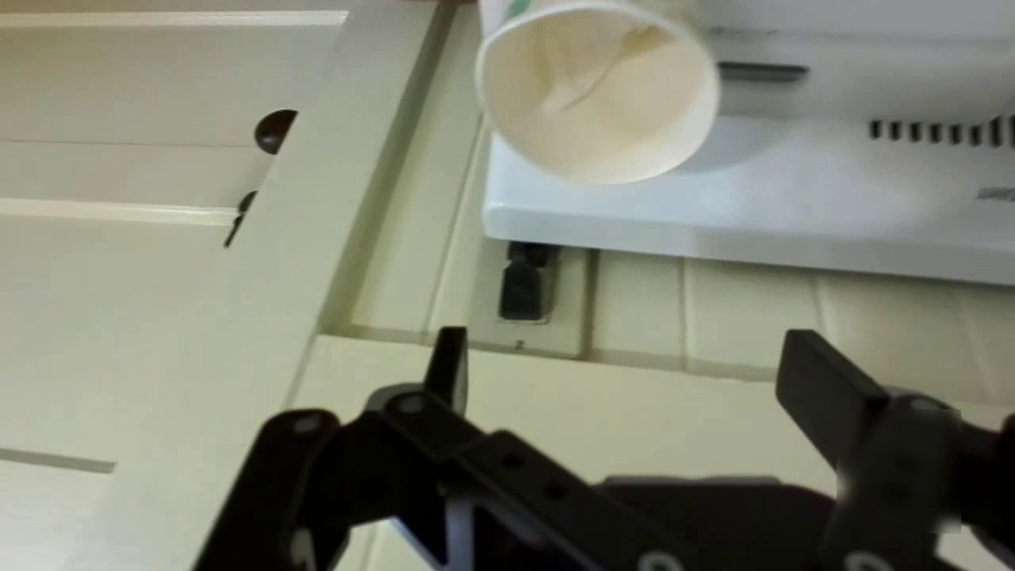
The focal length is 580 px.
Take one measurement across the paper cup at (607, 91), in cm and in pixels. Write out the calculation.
Physical size ≈ 8.8 cm
Endpoints: (478, 91), (718, 91)
Size in pixels = 718 − 478 = 240 px
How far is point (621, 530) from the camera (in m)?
0.074
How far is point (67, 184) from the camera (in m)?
0.692
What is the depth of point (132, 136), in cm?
73.0
